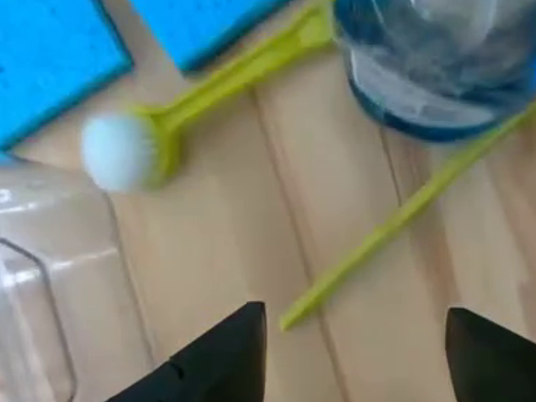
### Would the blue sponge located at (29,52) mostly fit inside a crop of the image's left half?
Yes.

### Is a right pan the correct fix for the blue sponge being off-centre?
No.

